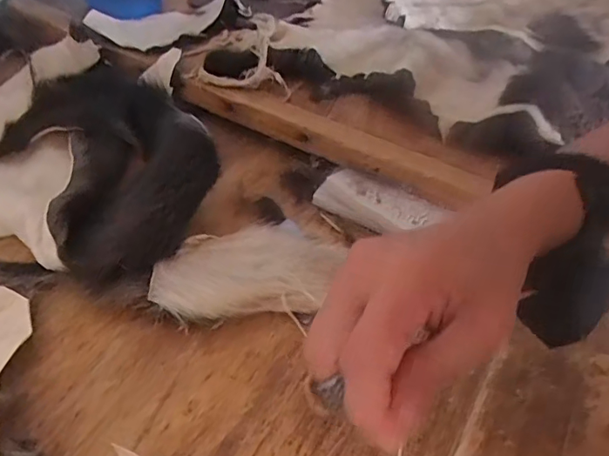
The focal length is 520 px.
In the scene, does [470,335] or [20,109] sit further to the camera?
[20,109]

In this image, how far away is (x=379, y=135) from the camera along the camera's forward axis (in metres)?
0.455

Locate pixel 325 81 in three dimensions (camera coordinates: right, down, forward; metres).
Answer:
(0.019, -0.140, 0.500)

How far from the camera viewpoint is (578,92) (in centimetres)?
44.9

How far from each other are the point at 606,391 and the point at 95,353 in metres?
0.337

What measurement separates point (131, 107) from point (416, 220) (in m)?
0.264

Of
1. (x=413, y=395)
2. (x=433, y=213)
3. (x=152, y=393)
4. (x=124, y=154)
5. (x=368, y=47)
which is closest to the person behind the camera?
(x=413, y=395)

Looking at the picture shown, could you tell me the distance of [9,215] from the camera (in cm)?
38.4

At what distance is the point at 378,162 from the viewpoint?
439 millimetres

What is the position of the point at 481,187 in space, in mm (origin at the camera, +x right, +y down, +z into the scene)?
(138, -31, 414)

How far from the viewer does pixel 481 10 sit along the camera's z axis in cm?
62.5

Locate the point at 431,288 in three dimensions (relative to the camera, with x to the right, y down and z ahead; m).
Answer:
(0.047, 0.022, 0.192)

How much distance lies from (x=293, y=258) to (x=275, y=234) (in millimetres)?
28

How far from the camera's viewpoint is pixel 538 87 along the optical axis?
17.18 inches

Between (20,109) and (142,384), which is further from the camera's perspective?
(20,109)

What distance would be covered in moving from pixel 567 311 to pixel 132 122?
368 mm

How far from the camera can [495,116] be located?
1.414 feet

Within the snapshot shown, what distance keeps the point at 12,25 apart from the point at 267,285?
0.450 metres

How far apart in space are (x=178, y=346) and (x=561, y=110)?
0.355m

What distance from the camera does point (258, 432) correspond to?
302 mm

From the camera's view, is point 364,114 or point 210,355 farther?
point 364,114

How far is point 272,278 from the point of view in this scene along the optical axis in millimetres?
365

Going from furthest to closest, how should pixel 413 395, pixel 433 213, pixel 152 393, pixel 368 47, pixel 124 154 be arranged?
pixel 368 47 → pixel 124 154 → pixel 433 213 → pixel 152 393 → pixel 413 395
